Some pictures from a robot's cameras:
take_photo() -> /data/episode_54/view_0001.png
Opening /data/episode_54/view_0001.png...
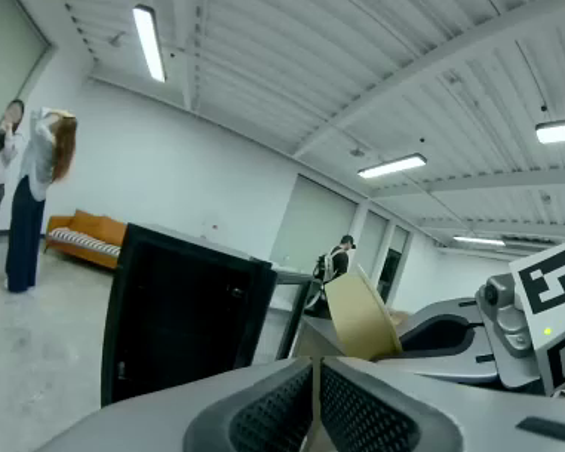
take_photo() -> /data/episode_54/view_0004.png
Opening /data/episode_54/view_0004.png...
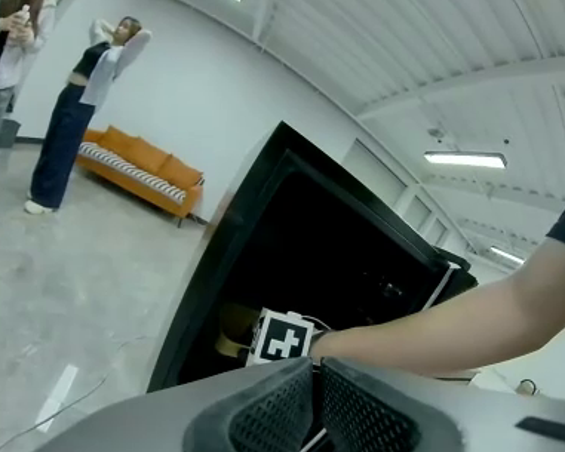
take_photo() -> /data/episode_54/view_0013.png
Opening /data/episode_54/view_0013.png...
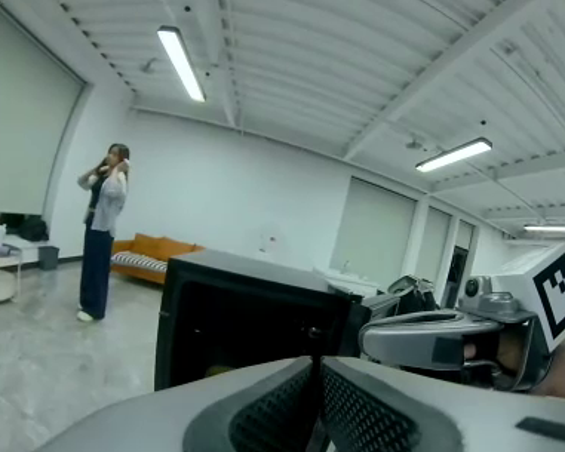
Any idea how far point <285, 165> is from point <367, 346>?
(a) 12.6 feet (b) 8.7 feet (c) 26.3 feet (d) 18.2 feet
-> (a) 12.6 feet
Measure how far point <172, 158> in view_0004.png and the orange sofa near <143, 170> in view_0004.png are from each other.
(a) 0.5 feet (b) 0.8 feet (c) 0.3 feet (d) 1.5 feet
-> (d) 1.5 feet
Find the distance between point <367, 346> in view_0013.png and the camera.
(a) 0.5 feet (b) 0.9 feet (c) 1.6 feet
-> (a) 0.5 feet
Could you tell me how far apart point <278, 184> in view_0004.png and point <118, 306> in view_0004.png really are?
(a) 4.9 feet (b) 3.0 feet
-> (a) 4.9 feet
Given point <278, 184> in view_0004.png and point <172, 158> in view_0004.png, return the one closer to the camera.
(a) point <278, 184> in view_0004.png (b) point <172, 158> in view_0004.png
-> (a) point <278, 184> in view_0004.png
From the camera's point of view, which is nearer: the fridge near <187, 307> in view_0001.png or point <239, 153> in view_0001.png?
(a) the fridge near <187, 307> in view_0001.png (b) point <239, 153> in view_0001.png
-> (a) the fridge near <187, 307> in view_0001.png
